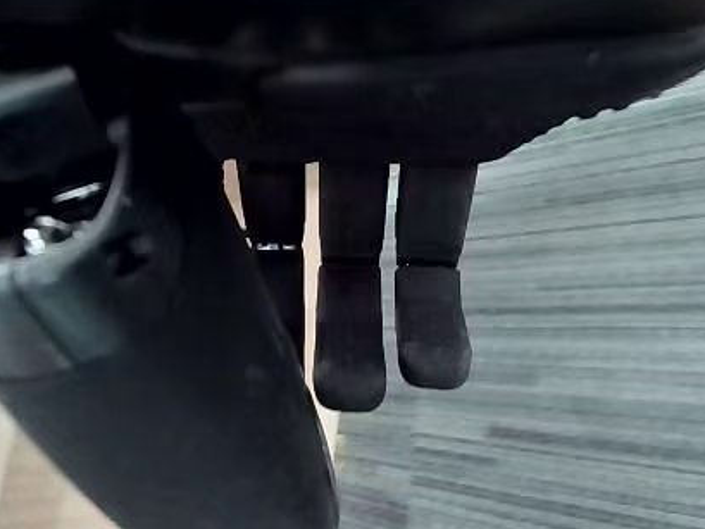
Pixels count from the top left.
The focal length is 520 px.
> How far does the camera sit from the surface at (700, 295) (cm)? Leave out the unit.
57.8
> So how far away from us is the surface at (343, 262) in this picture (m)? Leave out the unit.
0.141
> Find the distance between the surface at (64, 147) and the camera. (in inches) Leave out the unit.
1.9
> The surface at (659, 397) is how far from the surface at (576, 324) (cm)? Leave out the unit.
11.1
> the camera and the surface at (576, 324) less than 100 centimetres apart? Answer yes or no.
yes
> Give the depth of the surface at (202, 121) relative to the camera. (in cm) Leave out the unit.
6.7
